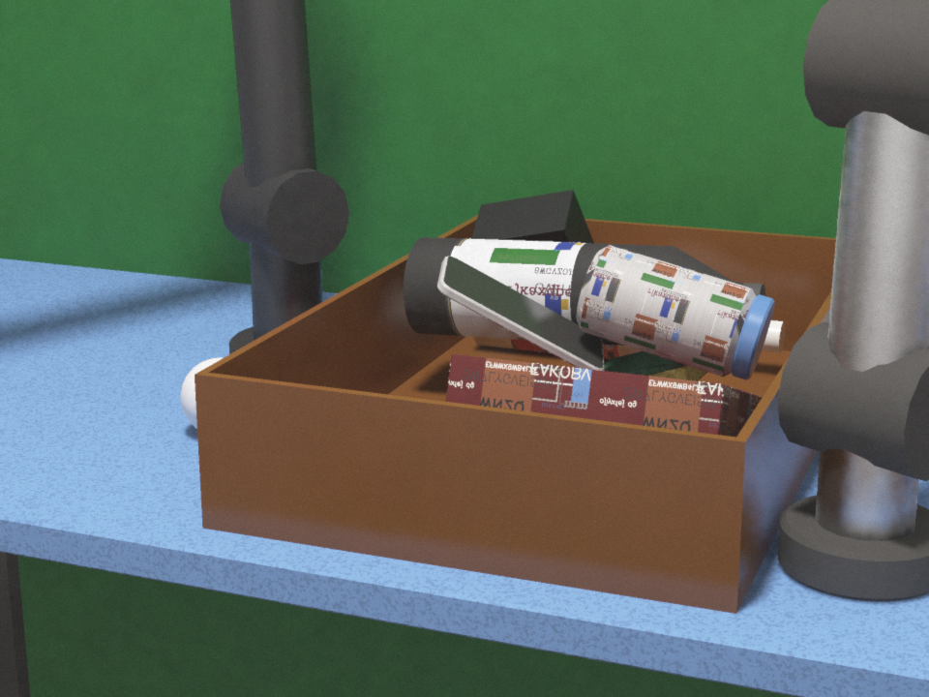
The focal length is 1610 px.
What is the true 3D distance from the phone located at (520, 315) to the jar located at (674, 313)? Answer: 12 centimeters.
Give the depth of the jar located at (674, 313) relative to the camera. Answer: 126 centimeters.
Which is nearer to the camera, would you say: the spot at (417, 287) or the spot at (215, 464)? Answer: The spot at (215, 464).
